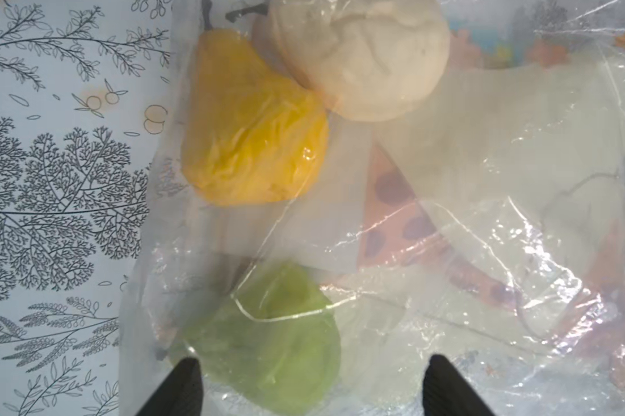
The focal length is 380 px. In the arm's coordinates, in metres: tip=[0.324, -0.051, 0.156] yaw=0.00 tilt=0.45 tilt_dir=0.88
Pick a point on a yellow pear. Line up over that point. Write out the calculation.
Yellow pear: at (252, 127)
Going straight down, the gripper lands at: (238, 217)
Gap right in the picture ≈ 0.000 m
Gap up in the picture ≈ 0.054 m
Picture right, in the arm's axes = (cos(yaw), sin(yaw)) = (cos(0.00), sin(0.00)) = (1.000, 0.000)
Picture up, in the arm's axes = (-sin(yaw), cos(yaw)) = (0.000, 1.000)
Move = gap right · picture right + gap up · picture up = 0.000 · (1.000, 0.000) + 0.054 · (0.000, 1.000) = (0.000, 0.054) m
Target = tip + move = (0.324, -0.051) + (0.000, 0.054) = (0.324, 0.003) m
Length of the move = √(0.000² + 0.054²) = 0.054 m
Lined up to begin with (within 0.02 m)? 0.054 ≥ 0.02, so no
